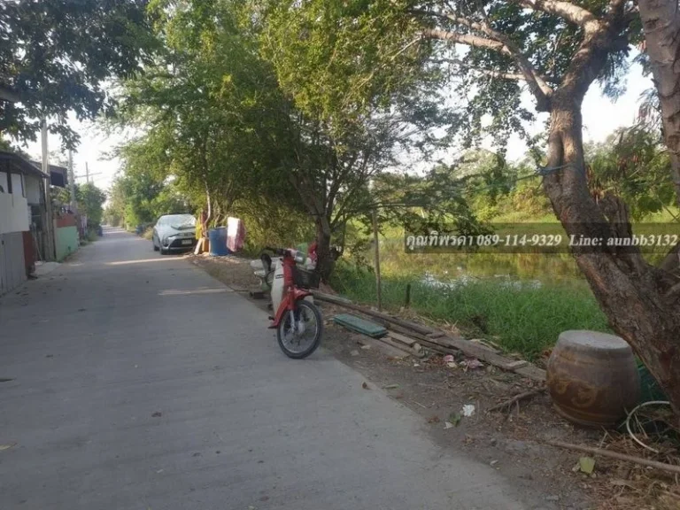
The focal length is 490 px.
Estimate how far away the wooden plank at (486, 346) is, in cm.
517.6
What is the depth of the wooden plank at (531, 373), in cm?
437.9
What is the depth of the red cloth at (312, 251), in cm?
572.7
